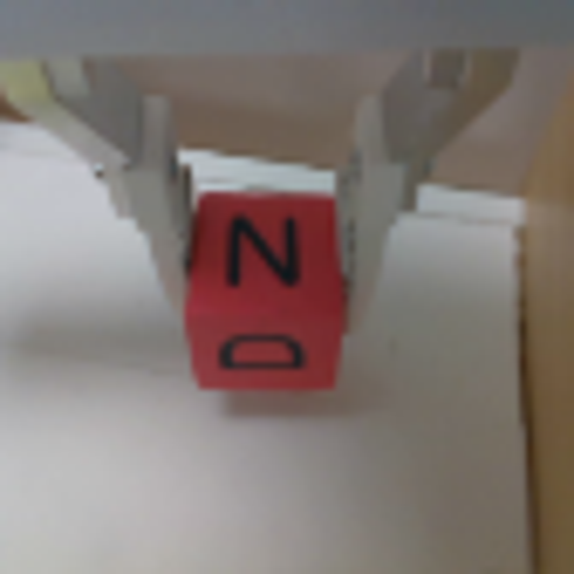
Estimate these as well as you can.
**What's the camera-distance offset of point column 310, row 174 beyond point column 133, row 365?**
Approximately 3.9 cm.

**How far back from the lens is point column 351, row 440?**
Approximately 20.0 cm.

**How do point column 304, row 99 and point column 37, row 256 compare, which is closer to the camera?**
Point column 37, row 256.

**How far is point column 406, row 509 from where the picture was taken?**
Approximately 18.9 cm.

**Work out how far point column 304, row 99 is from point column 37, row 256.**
Approximately 16.9 cm.

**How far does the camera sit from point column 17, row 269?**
Approximately 22.4 cm.

